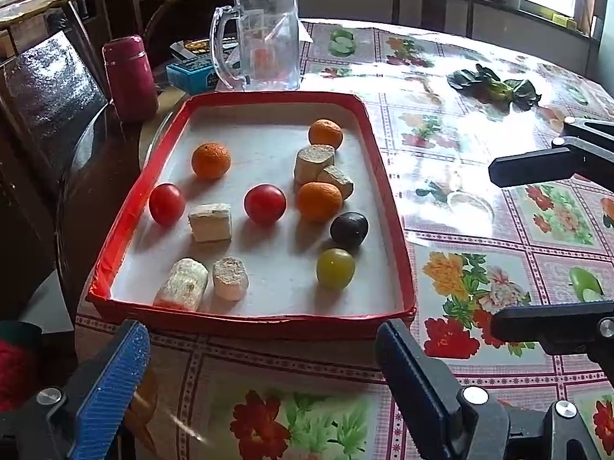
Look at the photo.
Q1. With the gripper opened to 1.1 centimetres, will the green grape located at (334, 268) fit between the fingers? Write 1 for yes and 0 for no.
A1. 0

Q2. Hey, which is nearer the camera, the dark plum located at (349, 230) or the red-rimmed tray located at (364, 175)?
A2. the dark plum

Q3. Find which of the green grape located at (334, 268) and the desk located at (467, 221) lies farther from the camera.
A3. the desk

